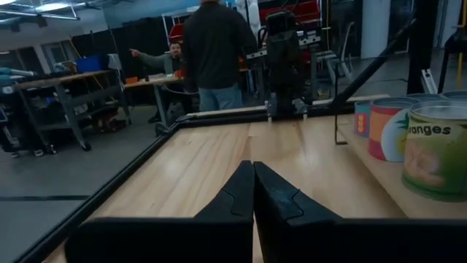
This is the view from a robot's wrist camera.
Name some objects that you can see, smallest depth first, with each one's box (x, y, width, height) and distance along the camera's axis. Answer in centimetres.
- green tin can: [403, 100, 64, 102]; 25.7 cm
- wooden shelf board: [338, 123, 129, 95]; 33.3 cm
- blue tin can: [354, 100, 17, 37]; 44.1 cm
- wooden shelf board: [13, 70, 97, 19]; 340.0 cm
- gray metal workbench: [13, 71, 118, 82]; 349.0 cm
- blue storage bin: [76, 56, 28, 17]; 374.8 cm

